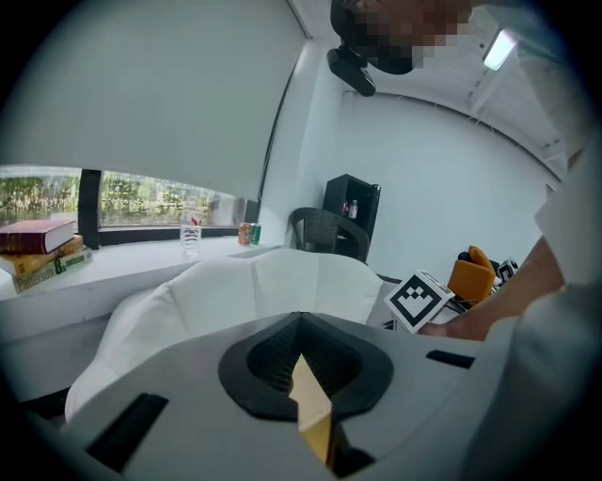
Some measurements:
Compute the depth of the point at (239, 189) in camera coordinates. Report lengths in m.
~0.803 meters.

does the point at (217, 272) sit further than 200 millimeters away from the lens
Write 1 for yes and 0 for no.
1

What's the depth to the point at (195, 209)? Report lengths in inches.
~16.0 inches.

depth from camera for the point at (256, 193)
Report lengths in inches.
~37.9 inches.

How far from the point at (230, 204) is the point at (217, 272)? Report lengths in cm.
~75.7 centimeters.

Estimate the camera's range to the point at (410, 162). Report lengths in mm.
~1452 millimeters.

